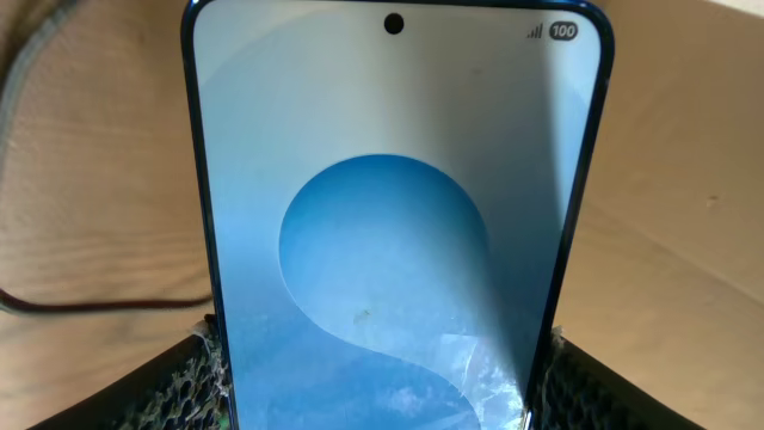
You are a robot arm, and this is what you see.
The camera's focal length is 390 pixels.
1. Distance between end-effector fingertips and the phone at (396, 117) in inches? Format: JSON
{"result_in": 2.2}
